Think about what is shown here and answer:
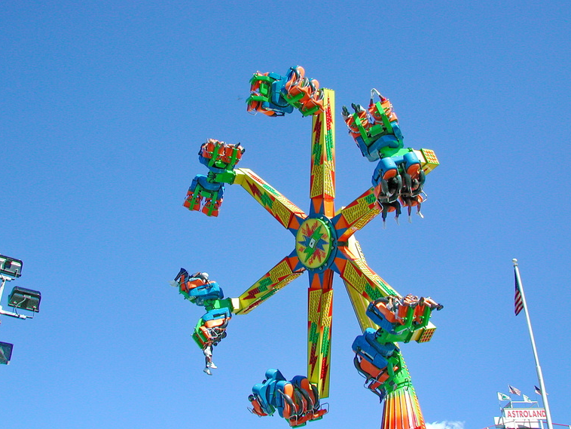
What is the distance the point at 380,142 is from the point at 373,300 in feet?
11.1

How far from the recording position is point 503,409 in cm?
3002

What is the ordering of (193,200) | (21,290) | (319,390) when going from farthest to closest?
(193,200), (319,390), (21,290)

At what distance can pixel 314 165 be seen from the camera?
18564mm

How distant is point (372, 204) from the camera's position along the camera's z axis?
16.0 m

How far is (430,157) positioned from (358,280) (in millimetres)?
3322

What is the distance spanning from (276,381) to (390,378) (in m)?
3.45

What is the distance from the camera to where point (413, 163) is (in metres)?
14.1

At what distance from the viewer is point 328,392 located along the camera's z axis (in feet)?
54.9

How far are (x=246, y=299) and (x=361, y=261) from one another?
4367 millimetres

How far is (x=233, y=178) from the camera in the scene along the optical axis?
66.6ft

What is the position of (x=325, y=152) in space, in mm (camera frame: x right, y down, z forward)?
(1032, -1612, 18346)

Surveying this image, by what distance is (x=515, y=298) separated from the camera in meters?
18.3

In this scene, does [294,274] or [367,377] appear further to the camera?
[294,274]

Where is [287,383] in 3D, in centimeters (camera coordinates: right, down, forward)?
(5, 407, 1695)

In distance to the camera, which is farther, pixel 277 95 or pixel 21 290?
pixel 277 95

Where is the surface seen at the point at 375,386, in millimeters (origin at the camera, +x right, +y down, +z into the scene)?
(1930, 3683, 15056)

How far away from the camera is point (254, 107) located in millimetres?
19046

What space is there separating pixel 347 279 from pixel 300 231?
7.54 ft

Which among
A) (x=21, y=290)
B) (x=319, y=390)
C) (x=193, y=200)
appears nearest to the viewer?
(x=21, y=290)

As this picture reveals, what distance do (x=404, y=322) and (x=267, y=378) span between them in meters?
4.98

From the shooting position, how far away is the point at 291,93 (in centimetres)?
1821

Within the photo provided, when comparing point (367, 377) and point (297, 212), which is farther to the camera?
point (297, 212)
